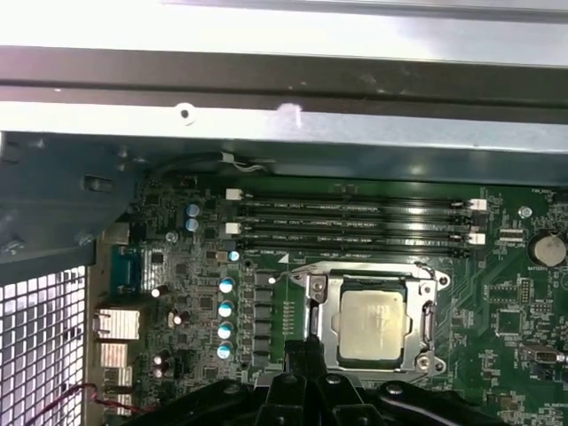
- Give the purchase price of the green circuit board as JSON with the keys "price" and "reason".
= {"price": null, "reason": "The price can't be told from a photo."}
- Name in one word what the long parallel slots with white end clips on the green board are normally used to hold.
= Memory
- I'd like to know the distance between the case wall at (x=267, y=98) and the cpu cover at (x=423, y=322). In metres, please. No need to be exact.
= 0.19
- Which sits closer to the camera, the case wall at (x=267, y=98) or the perforated back panel at (x=40, y=347), in this frame?
= case wall
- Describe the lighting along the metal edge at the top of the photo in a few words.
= Very bright, with overexposed glare
- Give me the depth of pixel (x=193, y=206). In metres, please. No need to be exact.
= 0.22
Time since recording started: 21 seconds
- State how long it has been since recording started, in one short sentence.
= It has been 21 seconds since recording started.
